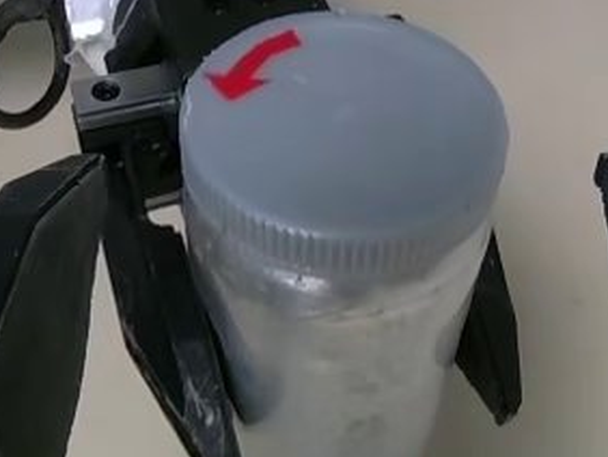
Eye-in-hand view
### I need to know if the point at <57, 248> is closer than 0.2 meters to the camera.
yep

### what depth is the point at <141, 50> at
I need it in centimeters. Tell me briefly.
Measured from the camera, the point at <141, 50> is 18.3 centimeters away.

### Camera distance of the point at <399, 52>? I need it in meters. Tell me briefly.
From where the picture was taken, the point at <399, 52> is about 0.136 meters away.

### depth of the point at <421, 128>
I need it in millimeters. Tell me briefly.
The point at <421, 128> is at a depth of 126 millimeters.

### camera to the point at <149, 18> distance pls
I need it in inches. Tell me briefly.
Seen from the camera, the point at <149, 18> lies at a depth of 7.2 inches.

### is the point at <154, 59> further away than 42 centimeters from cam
nope

